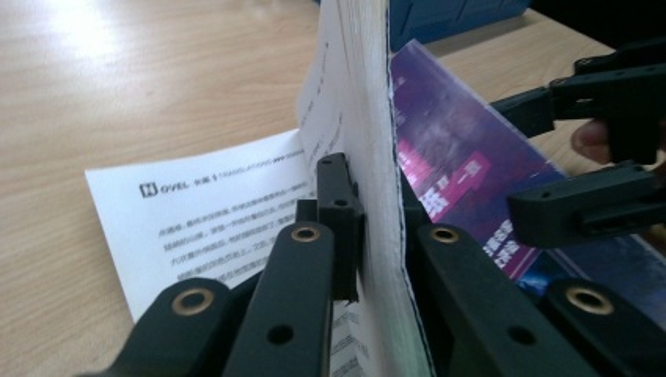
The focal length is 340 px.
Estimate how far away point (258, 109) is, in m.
0.204
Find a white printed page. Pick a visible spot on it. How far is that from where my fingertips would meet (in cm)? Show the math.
Where the fingertips would meet: at (348, 173), depth ~ 10.8 cm
White printed page: at (195, 212), depth ~ 14.9 cm
Ahead = object depth - fingertip depth = 14.9 - 10.8 = 4.1 cm
Right of the fingertips ~ -6.5 cm
Down from the fingertips ~ 1.5 cm
Straight-line distance = sqrt(ahead**2 + right**2 + down**2) = sqrt(4.1**2 + (-6.5)**2 + 1.5**2) = 7.8 cm
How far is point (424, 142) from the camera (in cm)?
16.7
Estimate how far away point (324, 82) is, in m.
0.128
